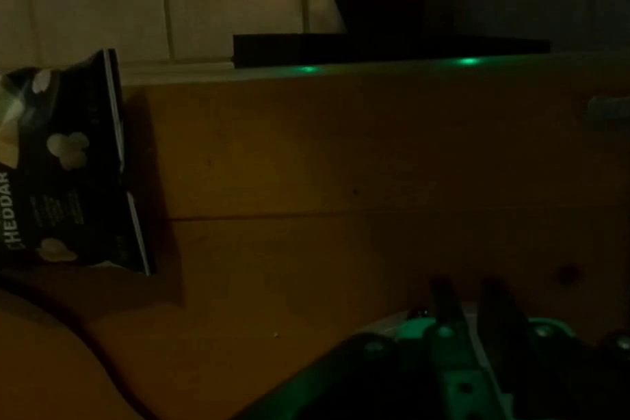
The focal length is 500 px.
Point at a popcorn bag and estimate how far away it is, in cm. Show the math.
Position in the image: (40, 172)
Opposite edges: (45, 68), (45, 262)
Size in pixels = 262 - 68 = 194 px
Physical size: about 10.4 cm
Depth = focal length * physical size / size in pixels = 500 * 10.4 / 194 = 26.8 cm
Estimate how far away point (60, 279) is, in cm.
32.2
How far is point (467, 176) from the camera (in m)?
0.297
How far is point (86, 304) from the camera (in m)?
0.325
